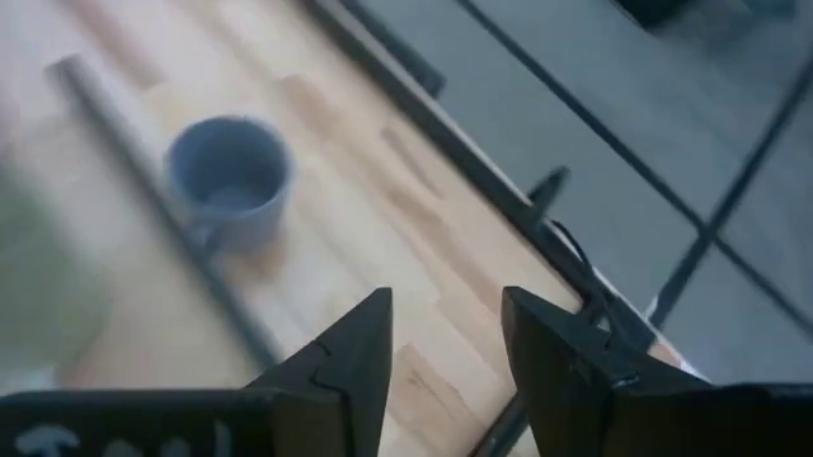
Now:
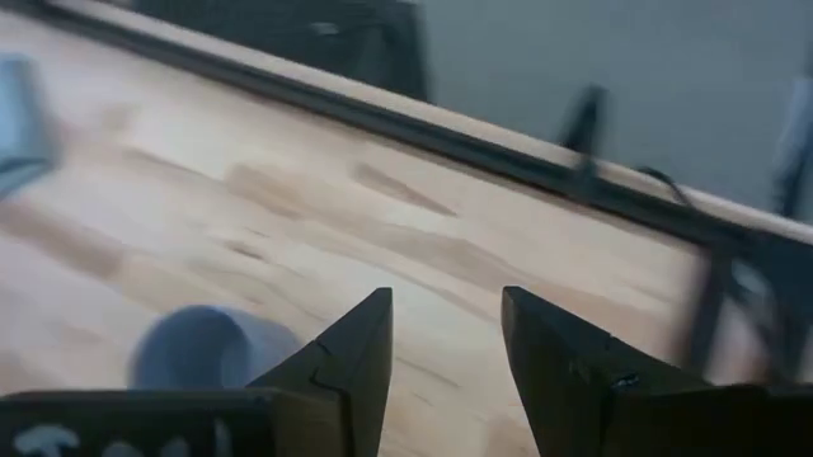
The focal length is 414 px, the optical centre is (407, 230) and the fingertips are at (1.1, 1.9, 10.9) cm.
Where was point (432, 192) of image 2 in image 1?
[430, 173]
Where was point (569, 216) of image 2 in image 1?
[513, 241]
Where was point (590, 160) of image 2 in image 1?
[542, 211]
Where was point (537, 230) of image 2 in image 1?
[490, 238]
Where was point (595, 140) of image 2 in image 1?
[550, 201]
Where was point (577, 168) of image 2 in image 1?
[532, 210]
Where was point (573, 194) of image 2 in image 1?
[523, 227]
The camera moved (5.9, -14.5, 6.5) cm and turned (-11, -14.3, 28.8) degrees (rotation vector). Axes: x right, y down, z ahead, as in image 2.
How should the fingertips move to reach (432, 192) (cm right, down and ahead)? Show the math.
Match in image 1: (430, 173)
Lens distortion: small
Without the rotation = (430, 173) rotated by (11, 14.3, -28.8) degrees = (482, 57)
Parallax in y = 57 - 192 = -135 px
Pixels from centre = 57 - 230 = -173 px
Depth = (focal length × move down - pixels from centre × move ahead) / parallax = (414 × (-14.5) - (-173) × 6.5) / (-135) = (-6003 - (-1124.5)) / (-135) = -4878.5 / (-135) = 36.1 cm
Right of the camera = (x - centre x) × depth / focal length = (432 - 407) × 36.1 / 414 = 2.2 cm
Down from the camera = (y - centre y) × depth / focal length = (192 - 230) × 36.1 / 414 = -3.3 cm
Offset = (right, down, depth) - fingertips = (2.2, -3.3, 36.1) - (1.1, 1.9, 10.9) = (1.1, -5.2, 25.2) cm
If I closed now, would that point be between the fingertips? no
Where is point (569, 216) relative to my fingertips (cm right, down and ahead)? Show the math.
Match in image 1: (513, 241)
Lens distortion: small
Without the rotation = (513, 241) rotated by (11, 14.3, -28.8) degrees = (603, 73)
Parallax in y = 73 - 216 = -143 px
Pixels from centre = 73 - 230 = -157 px
Depth = (focal length × move down - pixels from centre × move ahead) / parallax = (414 × (-14.5) - (-157) × 6.5) / (-143) = (-6003 - (-1020.5)) / (-143) = -4982.5 / (-143) = 34.8 cm
Right of the camera = (x - centre x) × depth / focal length = (569 - 407) × 34.8 / 414 = 13.6 cm
Down from the camera = (y - centre y) × depth / focal length = (216 - 230) × 34.8 / 414 = -1.2 cm
Offset = (right, down, depth) - fingertips = (13.6, -1.2, 34.8) - (1.1, 1.9, 10.9) = (12.5, -3.1, 23.9) cm
If I closed now, would that point be between the fingertips? no
